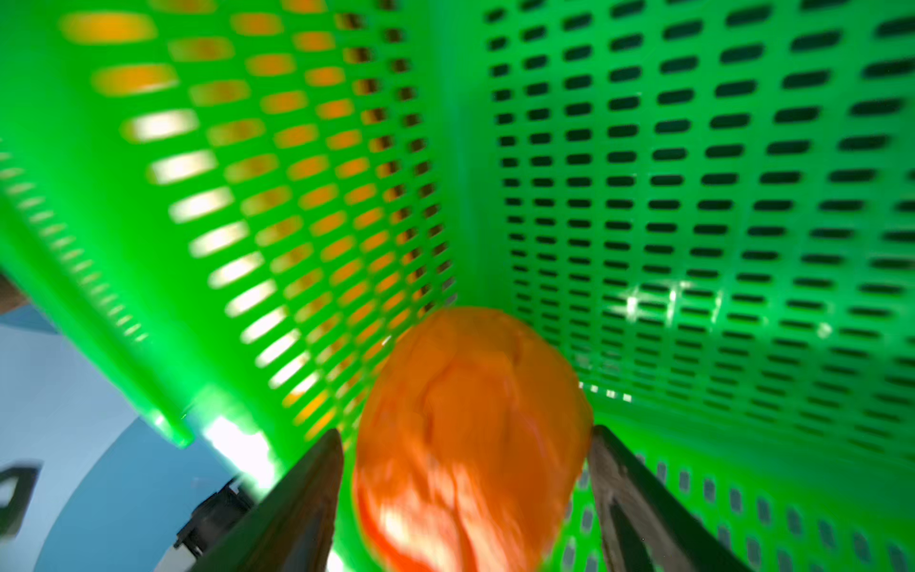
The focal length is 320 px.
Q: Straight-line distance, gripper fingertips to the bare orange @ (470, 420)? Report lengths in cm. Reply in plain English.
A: Straight-line range from the fingertips to the bare orange @ (470, 420): 1.1 centimeters.
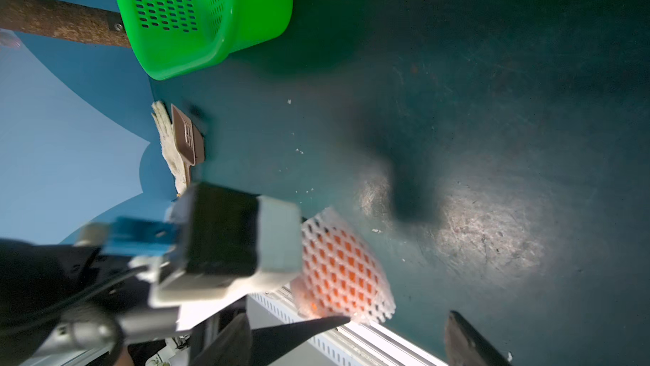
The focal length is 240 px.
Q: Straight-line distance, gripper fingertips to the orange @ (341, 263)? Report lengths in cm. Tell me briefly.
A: Straight-line range from the fingertips to the orange @ (341, 263): 6.9 centimeters.
